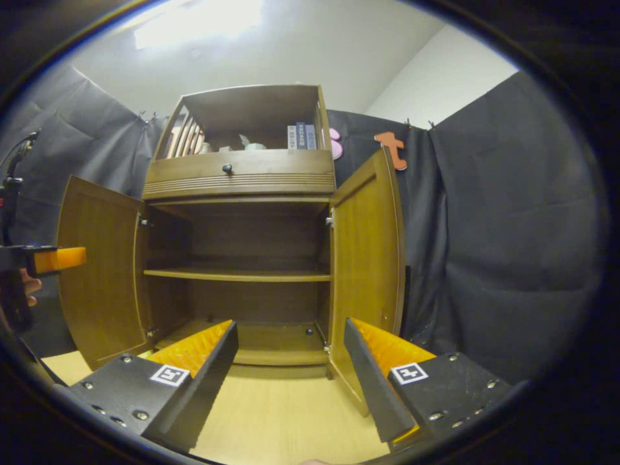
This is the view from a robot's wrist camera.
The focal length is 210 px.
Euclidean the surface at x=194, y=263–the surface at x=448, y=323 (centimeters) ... 134.0
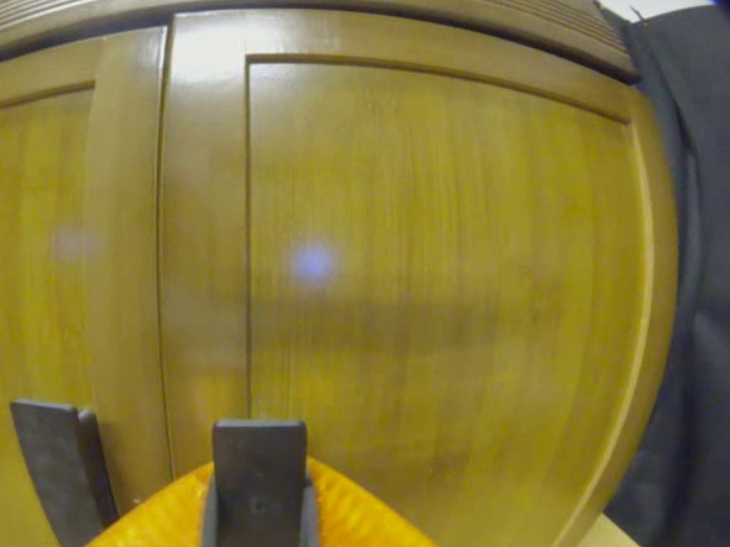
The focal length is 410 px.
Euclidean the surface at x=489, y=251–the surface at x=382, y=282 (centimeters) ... 5.8
